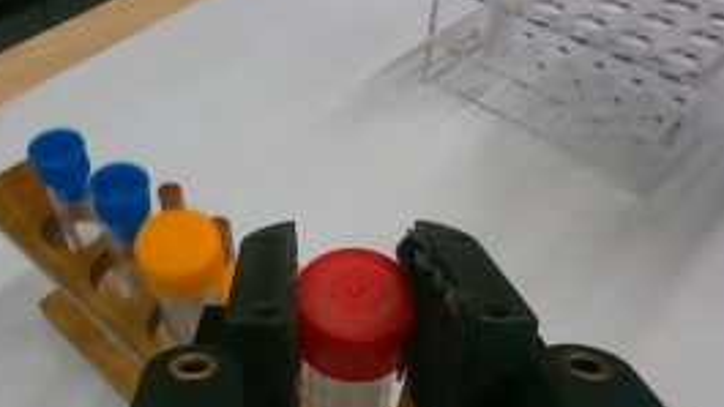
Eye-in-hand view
Where the red cap at (356, 307) is the reference, is the orange cap at (178, 239) right or left of it in the photo? Answer: left
Is the orange cap at (178, 239) under 4 cm across? Answer: Yes
Toward the red cap at (356, 307): does the orange cap at (178, 239) go closer to the camera or farther from the camera? Answer: closer
Which direction in the image, down or up, should the orange cap at (178, 239) be moved toward the red cap at (356, 307)? Answer: down
